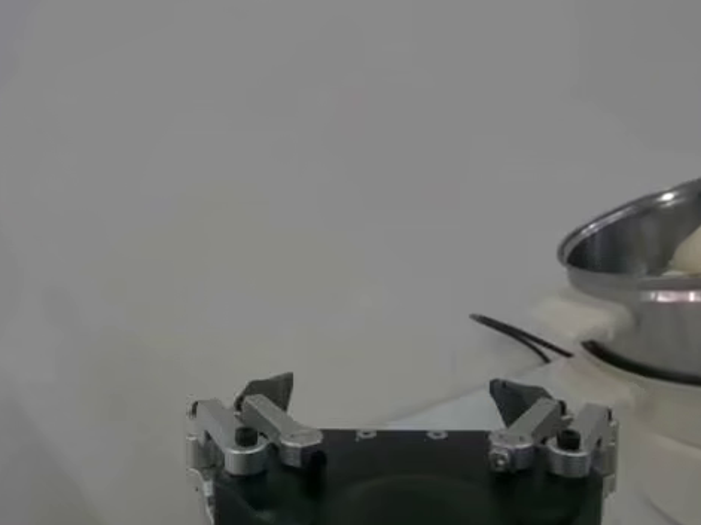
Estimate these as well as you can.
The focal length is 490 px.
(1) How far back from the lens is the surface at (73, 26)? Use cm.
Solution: Approximately 56.9 cm
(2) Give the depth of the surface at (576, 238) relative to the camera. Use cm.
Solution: Approximately 44.5 cm
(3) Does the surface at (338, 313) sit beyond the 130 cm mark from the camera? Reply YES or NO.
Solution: NO
